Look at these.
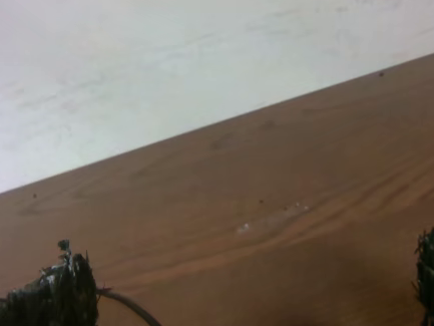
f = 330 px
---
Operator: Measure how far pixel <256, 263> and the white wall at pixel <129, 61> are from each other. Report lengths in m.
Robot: About 0.400 m apart.
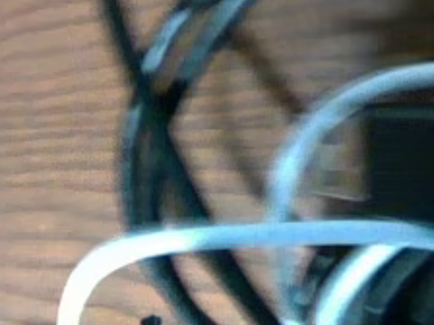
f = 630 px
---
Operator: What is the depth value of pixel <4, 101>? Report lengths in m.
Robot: Roughly 0.167 m.
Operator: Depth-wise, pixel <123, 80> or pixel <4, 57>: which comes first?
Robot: Pixel <123, 80> is nearer the lens.
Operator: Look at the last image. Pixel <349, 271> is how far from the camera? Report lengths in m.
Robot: Estimated at 0.106 m.
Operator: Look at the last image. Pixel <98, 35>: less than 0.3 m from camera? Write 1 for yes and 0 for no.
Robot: 1
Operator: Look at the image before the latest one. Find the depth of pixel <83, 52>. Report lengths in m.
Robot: Approximately 0.538 m.
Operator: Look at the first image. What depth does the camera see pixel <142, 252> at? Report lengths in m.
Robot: Its depth is about 0.375 m.
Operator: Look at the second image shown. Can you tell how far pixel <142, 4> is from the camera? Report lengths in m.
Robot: About 0.130 m.
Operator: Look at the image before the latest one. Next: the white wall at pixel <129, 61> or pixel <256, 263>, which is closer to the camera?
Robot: Pixel <256, 263> is closer to the camera.
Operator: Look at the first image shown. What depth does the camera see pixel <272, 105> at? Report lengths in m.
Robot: About 0.597 m.
